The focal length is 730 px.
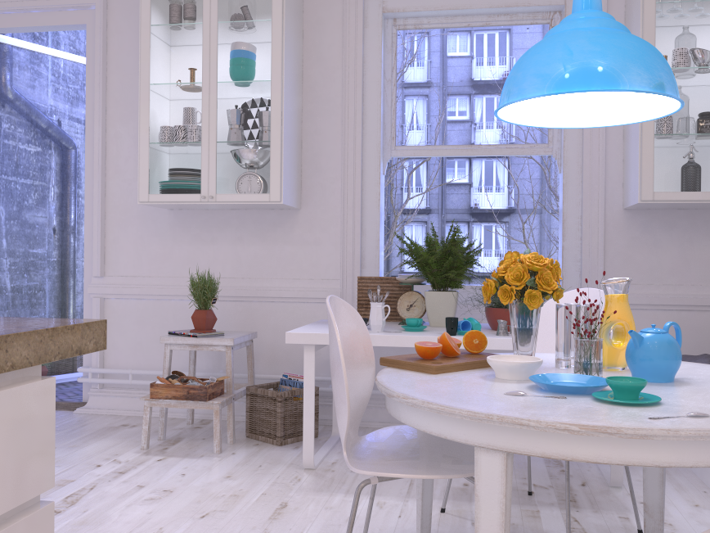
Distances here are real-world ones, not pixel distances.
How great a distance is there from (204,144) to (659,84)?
8.24 ft

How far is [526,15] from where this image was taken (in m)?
4.13

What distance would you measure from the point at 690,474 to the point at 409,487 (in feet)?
4.25

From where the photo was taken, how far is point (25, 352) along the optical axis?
2.95ft

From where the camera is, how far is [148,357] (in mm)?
4396

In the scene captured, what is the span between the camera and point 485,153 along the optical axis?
4.18 m

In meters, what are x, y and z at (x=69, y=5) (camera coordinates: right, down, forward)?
(-1.75, -1.60, 4.47)

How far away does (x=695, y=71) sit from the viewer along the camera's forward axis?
3481mm

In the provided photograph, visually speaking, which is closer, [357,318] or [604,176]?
[357,318]

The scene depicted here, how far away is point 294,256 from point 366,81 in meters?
1.10

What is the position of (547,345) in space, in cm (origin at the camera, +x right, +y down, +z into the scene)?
(75, 31, 282)

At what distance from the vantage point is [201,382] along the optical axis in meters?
3.60

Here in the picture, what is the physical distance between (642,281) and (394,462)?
257cm

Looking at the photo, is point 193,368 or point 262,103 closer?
point 262,103

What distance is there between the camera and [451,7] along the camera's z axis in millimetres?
4109

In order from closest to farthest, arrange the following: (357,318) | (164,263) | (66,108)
(357,318) → (164,263) → (66,108)

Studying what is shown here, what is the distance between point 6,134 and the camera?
196 inches

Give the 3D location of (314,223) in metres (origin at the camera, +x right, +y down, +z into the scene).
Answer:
(-0.23, -0.25, 4.22)

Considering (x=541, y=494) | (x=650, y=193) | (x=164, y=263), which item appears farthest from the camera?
(x=164, y=263)

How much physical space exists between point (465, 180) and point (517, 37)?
3249 millimetres

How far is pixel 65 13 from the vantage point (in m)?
4.53

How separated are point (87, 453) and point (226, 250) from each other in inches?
54.3

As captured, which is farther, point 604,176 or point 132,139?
point 132,139
